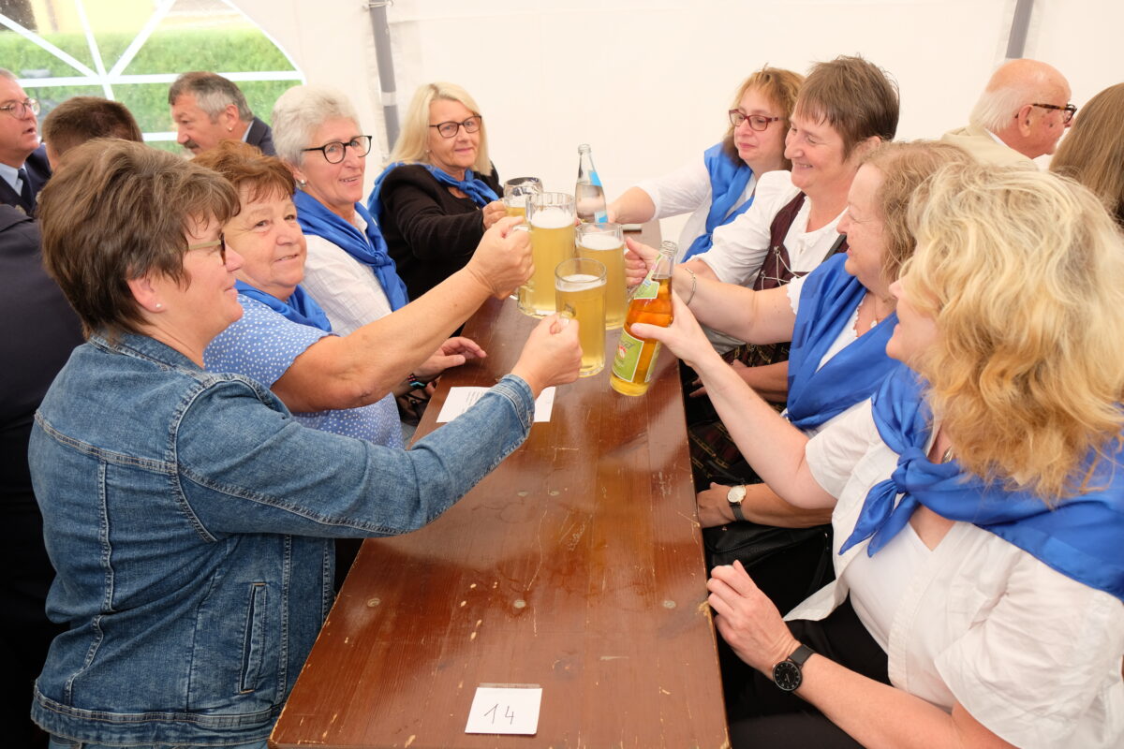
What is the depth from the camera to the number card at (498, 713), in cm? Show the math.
Opposite edges: (469, 709), (540, 711)
Real span parallel to the image plane ~ 7.7 cm
Span in pixels = sqrt((540 - 469)**2 + (711 - 709)**2) = 71 px
Focal length ~ 840 px
Distance from the camera = focal length * real span / span in pixels = 840 * 7.7 / 71 = 91.1 cm
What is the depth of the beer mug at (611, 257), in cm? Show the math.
Opposite edges: (601, 223), (607, 330)
Real span parallel to the image plane ~ 18.3 cm
Span in pixels = sqrt((607 - 601)**2 + (330 - 223)**2) = 107 px
Distance from the camera = focal length * real span / span in pixels = 840 * 18.3 / 107 = 143.7 cm
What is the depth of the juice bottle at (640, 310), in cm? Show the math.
Opposite edges: (667, 243), (625, 395)
Real span parallel to the image plane ~ 26.5 cm
Span in pixels = sqrt((667 - 625)**2 + (395 - 243)**2) = 158 px
Distance from the camera = focal length * real span / span in pixels = 840 * 26.5 / 158 = 140.9 cm
